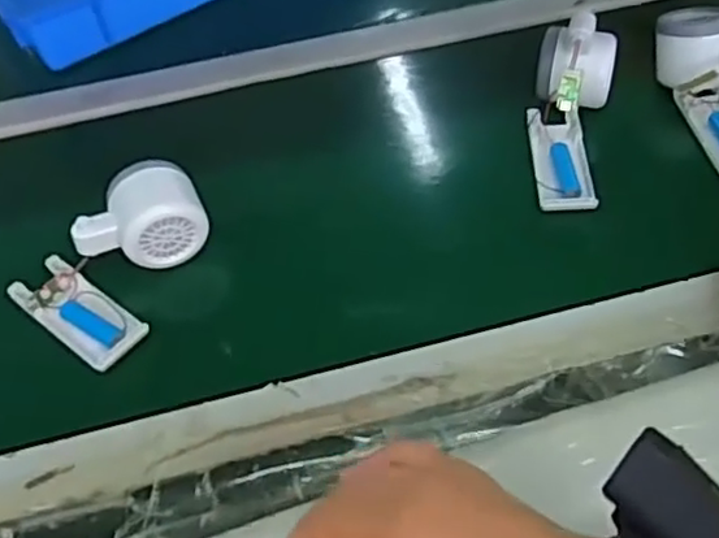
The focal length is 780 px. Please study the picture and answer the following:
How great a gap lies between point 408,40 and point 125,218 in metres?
0.30

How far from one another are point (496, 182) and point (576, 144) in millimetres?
70

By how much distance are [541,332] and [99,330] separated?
280mm

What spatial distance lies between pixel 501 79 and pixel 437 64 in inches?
2.25

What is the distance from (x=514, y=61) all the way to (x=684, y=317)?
11.07 inches

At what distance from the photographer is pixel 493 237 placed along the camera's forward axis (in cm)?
58.7

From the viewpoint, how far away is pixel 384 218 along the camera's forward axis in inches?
24.24

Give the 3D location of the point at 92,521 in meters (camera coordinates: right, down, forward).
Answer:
(-0.143, 0.136, 0.443)

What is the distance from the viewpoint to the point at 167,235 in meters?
0.53

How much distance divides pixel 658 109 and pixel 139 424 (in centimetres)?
46.7

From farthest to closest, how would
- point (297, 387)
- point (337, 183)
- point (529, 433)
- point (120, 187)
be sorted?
point (337, 183) > point (120, 187) > point (297, 387) > point (529, 433)

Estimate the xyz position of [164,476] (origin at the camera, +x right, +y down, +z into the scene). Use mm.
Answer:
(-107, 114, 450)

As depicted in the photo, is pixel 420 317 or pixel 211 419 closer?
pixel 211 419

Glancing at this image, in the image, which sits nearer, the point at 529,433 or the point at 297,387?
the point at 529,433

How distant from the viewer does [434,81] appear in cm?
65.8

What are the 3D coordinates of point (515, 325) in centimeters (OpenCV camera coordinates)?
(9.8, 3.5, 49.0)

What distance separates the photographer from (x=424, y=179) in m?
0.62

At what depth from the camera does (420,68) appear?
66.6 cm

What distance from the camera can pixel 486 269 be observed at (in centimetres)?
57.2

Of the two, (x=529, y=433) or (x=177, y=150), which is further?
(x=177, y=150)

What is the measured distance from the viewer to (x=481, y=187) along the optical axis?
2.008 ft

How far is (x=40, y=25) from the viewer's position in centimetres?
69.3

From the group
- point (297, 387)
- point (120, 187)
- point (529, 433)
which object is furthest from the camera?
point (120, 187)
